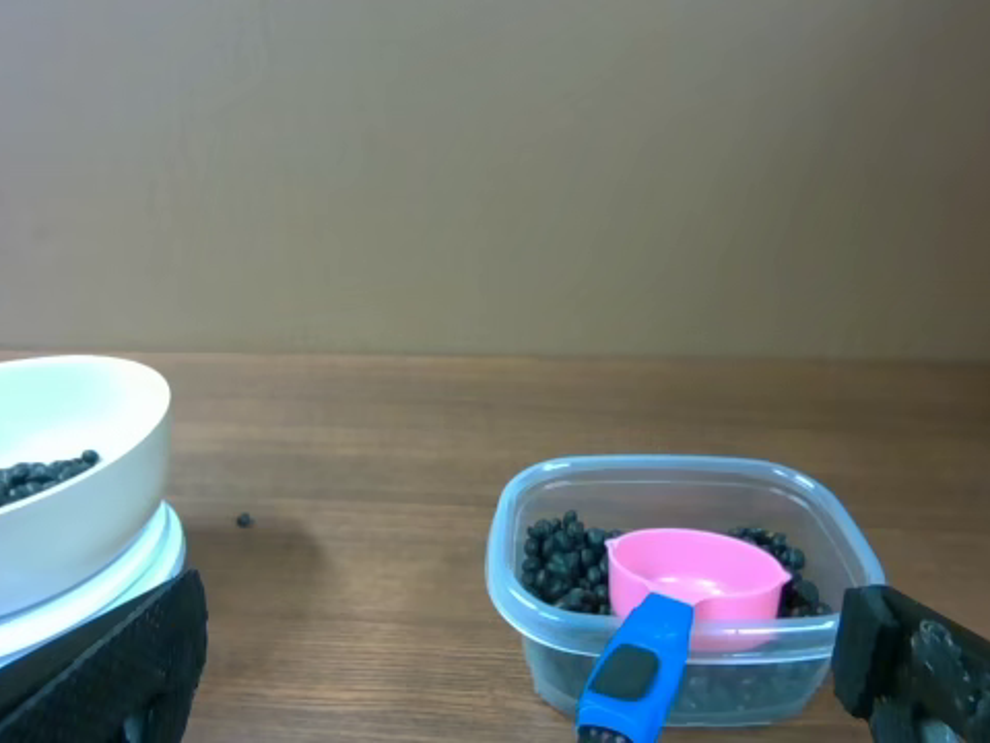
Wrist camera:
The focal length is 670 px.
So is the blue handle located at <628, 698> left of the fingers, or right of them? Right
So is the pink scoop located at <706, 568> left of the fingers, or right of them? Right
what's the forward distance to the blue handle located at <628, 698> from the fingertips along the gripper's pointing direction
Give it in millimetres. 60 mm
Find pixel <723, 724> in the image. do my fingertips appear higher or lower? Higher
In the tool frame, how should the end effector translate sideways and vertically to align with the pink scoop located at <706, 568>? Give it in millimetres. Right: 80 mm / down: 140 mm
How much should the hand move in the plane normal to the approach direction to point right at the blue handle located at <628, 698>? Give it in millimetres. Right: 27 mm / down: 90 mm
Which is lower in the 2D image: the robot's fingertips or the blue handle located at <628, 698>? The blue handle located at <628, 698>
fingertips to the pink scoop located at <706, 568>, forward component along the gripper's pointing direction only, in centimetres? 17.2 cm
